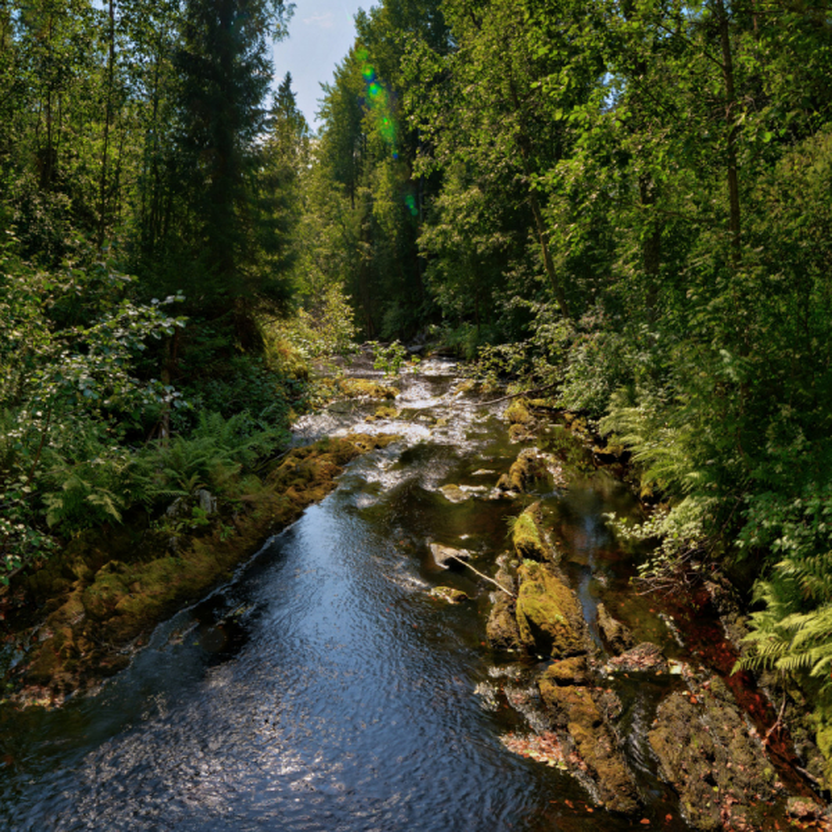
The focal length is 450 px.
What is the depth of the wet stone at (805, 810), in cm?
319.7
